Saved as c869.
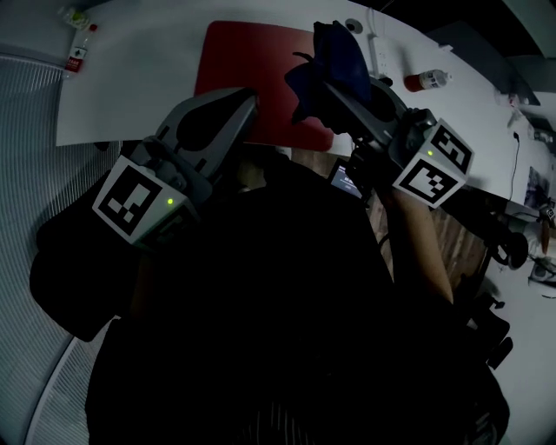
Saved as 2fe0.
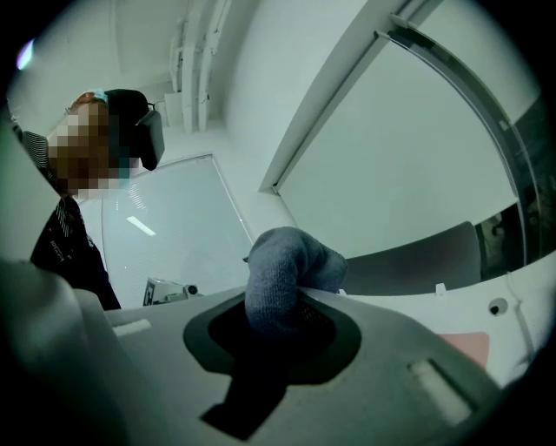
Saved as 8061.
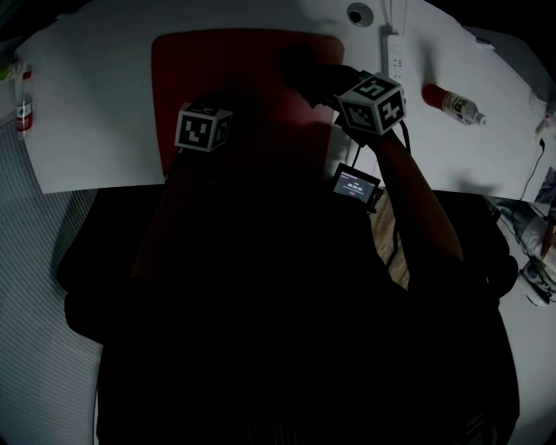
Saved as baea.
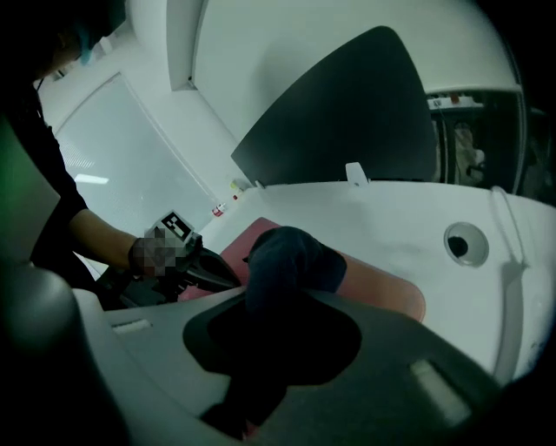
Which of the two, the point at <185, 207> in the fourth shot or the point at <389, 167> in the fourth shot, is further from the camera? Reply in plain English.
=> The point at <185, 207> in the fourth shot lies farther out.
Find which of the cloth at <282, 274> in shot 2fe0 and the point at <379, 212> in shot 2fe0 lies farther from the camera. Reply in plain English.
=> The point at <379, 212> in shot 2fe0 is deeper.
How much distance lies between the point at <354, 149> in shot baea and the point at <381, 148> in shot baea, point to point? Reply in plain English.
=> ~0.054 m
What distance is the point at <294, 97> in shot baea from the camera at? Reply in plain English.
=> Roughly 0.208 m.
